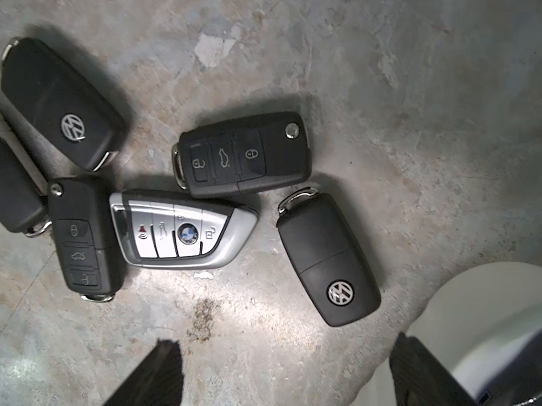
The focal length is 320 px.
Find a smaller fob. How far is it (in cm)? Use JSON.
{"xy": [78, 197], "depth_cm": 17.1}
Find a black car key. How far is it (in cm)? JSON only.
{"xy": [317, 237], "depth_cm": 15.9}
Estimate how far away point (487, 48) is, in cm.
15.6
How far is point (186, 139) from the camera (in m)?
0.16
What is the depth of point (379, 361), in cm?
18.3
